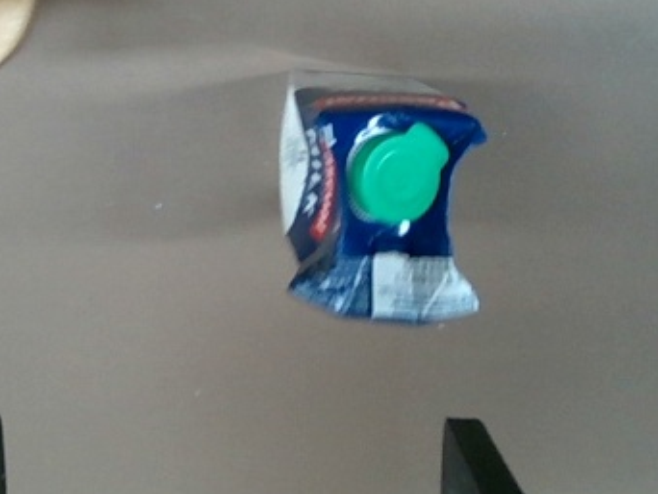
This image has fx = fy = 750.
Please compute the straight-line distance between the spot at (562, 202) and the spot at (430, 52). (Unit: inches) 5.0 inches
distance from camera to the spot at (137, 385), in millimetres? 490 millimetres
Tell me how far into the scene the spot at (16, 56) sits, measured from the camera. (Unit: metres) 0.418 metres
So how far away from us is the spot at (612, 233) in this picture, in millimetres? 483 millimetres
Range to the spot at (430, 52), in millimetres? 438 millimetres
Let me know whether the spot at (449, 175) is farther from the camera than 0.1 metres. yes
